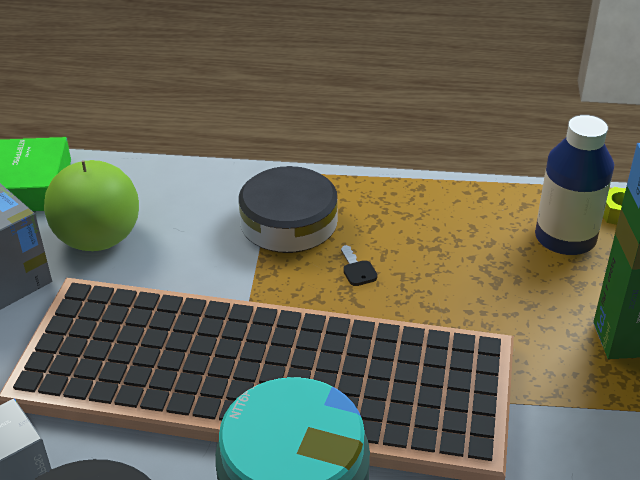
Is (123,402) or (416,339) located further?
(416,339)

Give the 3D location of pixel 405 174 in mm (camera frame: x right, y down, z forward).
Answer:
(80, -61, 915)

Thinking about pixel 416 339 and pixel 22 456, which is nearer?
pixel 22 456

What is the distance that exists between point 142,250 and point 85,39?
203.0cm

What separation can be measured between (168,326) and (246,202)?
0.140m

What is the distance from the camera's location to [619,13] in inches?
90.03

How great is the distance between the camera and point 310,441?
1.696 ft

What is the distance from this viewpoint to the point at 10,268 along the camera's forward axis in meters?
0.767

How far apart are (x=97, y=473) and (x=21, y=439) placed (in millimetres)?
179

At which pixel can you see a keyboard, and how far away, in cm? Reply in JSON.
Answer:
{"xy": [241, 345], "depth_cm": 72.9}

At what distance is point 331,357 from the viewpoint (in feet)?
2.347

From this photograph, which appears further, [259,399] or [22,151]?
[22,151]

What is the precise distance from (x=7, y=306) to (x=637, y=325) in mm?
487

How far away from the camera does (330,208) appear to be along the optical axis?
0.824 m

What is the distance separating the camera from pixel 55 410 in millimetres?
689

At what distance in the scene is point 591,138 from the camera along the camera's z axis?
76.2 cm

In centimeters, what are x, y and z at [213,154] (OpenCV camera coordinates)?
(-25.0, -20.1, 229.5)

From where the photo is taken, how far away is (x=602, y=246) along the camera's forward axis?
83.3cm

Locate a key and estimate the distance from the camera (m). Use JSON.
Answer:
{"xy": [357, 269], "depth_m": 0.808}
